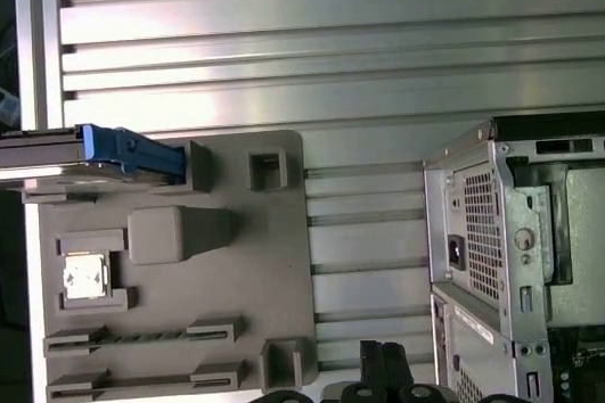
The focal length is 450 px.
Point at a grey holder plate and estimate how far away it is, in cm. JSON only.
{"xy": [276, 255], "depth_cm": 36.3}
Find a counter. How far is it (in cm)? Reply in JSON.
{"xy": [320, 26], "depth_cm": 37.4}
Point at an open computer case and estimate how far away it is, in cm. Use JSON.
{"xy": [466, 207], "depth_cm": 30.5}
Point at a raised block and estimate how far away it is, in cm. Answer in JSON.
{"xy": [177, 233], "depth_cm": 22.5}
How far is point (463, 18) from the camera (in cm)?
37.7
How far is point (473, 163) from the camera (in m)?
0.278
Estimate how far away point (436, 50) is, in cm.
37.6
